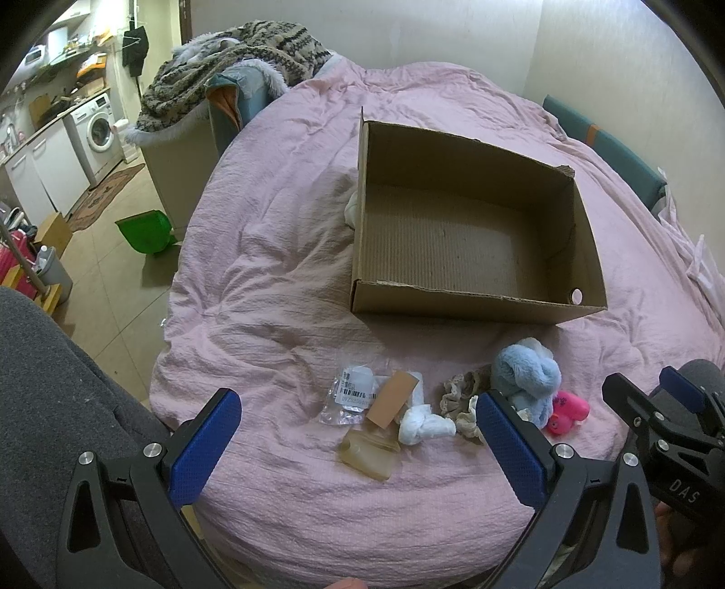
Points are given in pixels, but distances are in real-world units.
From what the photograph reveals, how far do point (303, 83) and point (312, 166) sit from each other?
1.423ft

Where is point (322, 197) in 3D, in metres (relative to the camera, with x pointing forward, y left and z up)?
(0.389, 0.054, 0.164)

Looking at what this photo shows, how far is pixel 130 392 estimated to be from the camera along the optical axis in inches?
26.14

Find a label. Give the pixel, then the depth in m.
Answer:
(349, 394), 0.223 m

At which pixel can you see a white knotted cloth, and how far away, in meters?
(424,426), 0.201 meters

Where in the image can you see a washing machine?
(98,132)

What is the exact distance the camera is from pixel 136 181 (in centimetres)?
142.3

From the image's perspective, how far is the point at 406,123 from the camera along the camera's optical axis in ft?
2.460

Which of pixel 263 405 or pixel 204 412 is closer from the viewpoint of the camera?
pixel 204 412

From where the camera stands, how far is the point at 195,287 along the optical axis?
30.4 centimetres

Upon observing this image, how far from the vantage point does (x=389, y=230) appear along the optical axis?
0.326 meters

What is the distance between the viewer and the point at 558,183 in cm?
27.4

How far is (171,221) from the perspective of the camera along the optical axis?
33.48 inches

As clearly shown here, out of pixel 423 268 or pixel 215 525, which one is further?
pixel 423 268

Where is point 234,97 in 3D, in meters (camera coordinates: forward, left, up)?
(0.369, 0.231, 0.390)

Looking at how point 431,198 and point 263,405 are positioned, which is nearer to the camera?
point 263,405

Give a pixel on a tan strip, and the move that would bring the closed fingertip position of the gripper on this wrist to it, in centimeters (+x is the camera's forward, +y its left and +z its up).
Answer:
(392, 399), offset (9.2, -2.8, -4.1)

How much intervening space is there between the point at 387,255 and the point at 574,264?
24.6 centimetres

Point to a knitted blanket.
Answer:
(236,59)

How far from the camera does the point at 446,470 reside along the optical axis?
19.8 cm

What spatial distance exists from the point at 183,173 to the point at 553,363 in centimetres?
94.4

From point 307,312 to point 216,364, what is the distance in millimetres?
105
